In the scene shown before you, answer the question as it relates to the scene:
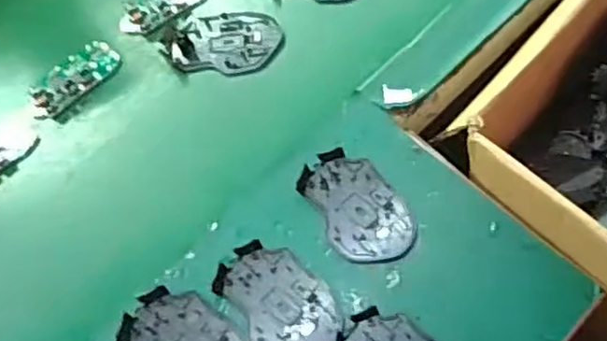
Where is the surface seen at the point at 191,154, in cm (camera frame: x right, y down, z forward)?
(-10.2, -1.3, 66.7)

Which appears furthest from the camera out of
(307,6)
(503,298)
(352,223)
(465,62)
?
(307,6)

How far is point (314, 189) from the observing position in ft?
1.98

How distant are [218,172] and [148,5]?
216 mm

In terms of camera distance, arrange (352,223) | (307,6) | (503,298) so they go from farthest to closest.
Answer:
1. (307,6)
2. (352,223)
3. (503,298)

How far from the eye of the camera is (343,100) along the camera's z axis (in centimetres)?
64.9

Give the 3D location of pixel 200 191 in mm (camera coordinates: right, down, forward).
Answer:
(-91, 21, 640)

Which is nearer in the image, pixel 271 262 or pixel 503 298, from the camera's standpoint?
pixel 503 298

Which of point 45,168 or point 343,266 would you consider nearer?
point 343,266

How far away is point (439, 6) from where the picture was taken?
2.221 ft

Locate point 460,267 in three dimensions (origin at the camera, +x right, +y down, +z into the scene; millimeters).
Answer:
(133, 82, 539)

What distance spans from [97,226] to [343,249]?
22.8 cm

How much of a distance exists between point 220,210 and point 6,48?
0.32 metres

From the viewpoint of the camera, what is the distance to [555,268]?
1.723ft

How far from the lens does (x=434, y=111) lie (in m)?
0.64

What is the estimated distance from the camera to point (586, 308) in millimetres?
503

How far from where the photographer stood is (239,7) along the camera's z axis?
0.73m

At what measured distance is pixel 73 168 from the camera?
68.4 cm

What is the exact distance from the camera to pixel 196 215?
62.4cm

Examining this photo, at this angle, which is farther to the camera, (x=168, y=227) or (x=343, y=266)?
(x=168, y=227)

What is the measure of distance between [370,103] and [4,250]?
0.36 metres

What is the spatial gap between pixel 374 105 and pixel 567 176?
0.646 ft

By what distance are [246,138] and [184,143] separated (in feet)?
0.20
